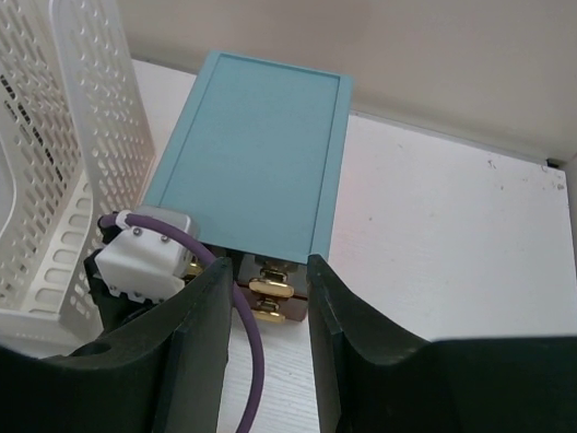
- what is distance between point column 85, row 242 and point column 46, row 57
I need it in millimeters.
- Estimated: 187 mm.
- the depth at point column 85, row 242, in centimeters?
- Estimated at 41.0 cm.
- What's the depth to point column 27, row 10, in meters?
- Point column 27, row 10 sits about 0.378 m away.
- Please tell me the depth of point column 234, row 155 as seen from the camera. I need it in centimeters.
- The camera is 39.8 cm from point column 234, row 155.
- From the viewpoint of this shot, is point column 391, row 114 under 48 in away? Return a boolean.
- True
